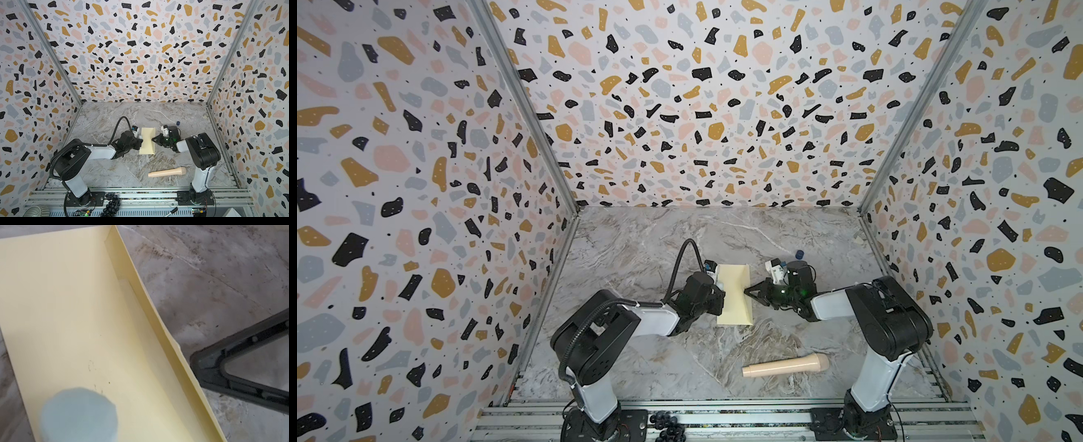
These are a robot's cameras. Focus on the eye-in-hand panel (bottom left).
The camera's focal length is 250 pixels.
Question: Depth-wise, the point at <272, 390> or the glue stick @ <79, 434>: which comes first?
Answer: the glue stick @ <79, 434>

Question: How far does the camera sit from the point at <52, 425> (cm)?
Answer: 6.4 cm

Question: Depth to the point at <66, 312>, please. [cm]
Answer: 15.6 cm

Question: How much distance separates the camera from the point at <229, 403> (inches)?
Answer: 7.7 in

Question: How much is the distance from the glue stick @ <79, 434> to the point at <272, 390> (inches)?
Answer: 4.1 in

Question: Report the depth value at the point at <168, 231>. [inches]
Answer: 9.2 in

